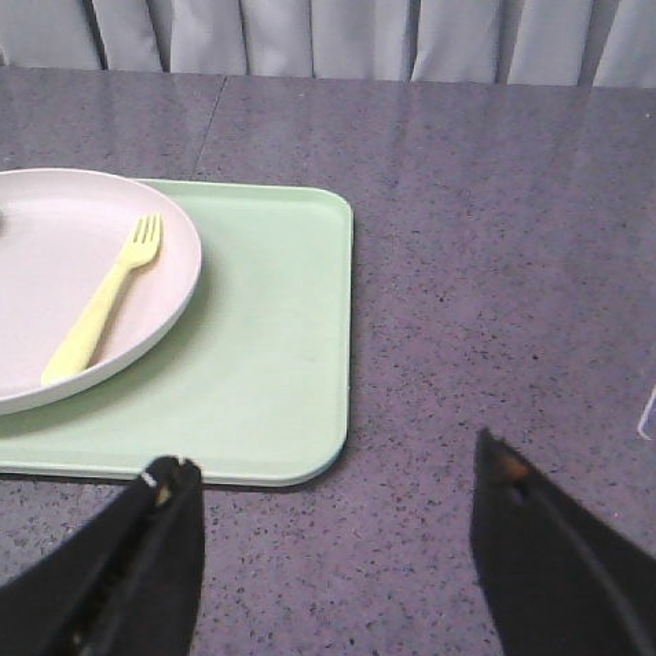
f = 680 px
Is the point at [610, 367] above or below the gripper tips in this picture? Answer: above
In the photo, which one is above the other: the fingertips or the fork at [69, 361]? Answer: the fork at [69, 361]
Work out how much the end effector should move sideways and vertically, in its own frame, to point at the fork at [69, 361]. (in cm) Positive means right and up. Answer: [-13.8, -8.0]
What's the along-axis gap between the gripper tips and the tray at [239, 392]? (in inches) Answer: 8.9
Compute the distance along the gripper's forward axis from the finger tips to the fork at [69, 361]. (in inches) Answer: 9.1
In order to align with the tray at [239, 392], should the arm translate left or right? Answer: left
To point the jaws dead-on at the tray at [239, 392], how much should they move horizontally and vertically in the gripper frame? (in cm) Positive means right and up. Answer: [-4.8, -9.6]
